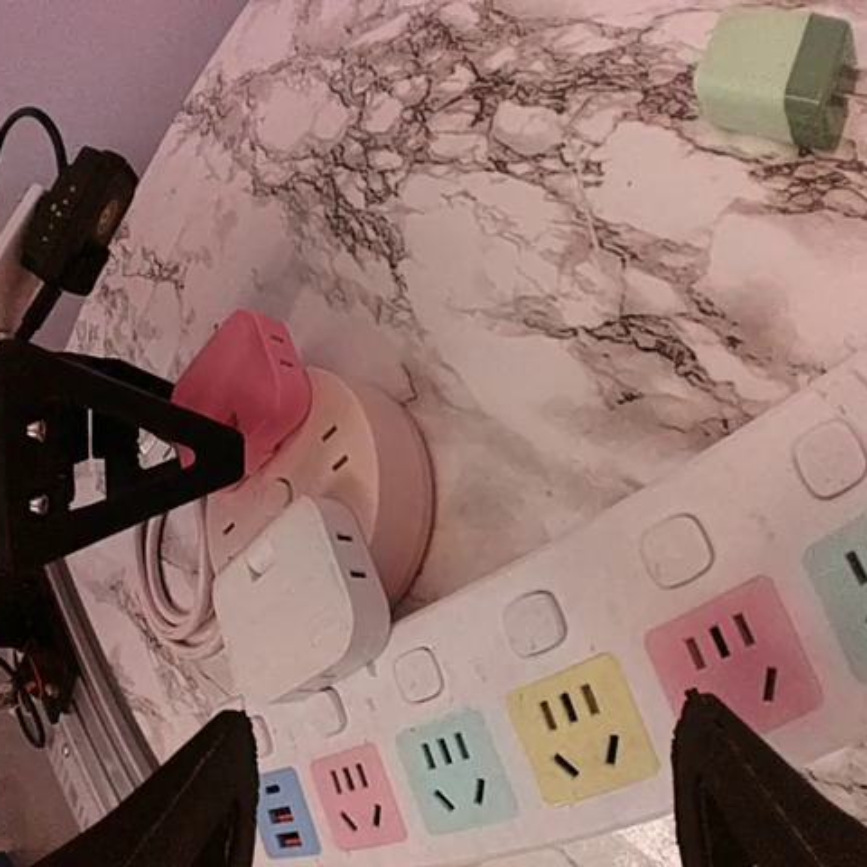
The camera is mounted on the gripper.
The sideways correction needed to align the end effector with the long white power strip at [703, 596] is six centimetres right.
The sideways correction needed to align the end effector with the green charger at [775, 76] is nine centimetres right.
Moving straight along its axis, the tool tip reaches the level of the long white power strip at [703, 596] after four centimetres.
In the gripper's forward direction, the gap from the tips to the green charger at [775, 76] measures eleven centimetres.
